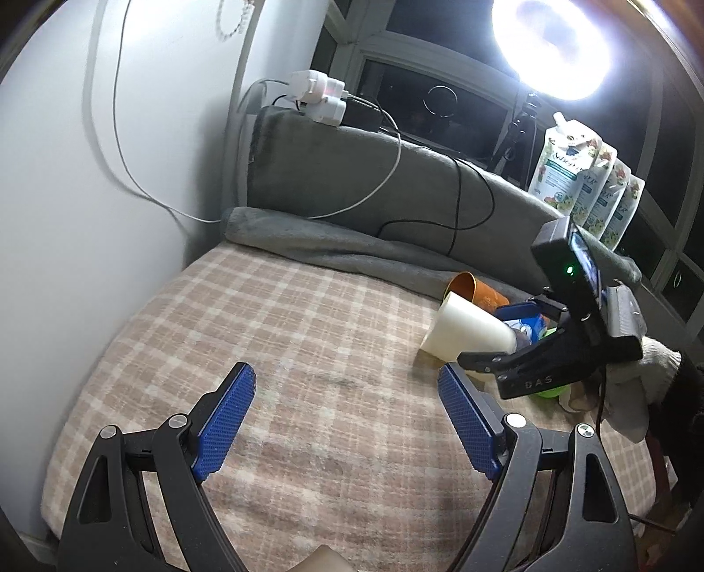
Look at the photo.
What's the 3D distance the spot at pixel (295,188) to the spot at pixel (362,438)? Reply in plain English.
Straight line: 34.5cm.
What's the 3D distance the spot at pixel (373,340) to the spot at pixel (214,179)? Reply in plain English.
Straight line: 34.9cm.
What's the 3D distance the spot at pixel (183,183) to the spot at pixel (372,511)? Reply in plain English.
Straight line: 42.3cm.
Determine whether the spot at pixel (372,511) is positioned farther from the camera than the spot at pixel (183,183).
no
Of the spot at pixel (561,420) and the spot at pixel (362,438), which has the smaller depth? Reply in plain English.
The spot at pixel (362,438) is the nearer one.
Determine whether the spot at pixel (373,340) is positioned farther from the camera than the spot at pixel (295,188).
no
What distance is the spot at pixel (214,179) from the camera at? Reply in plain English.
37.7cm or so.
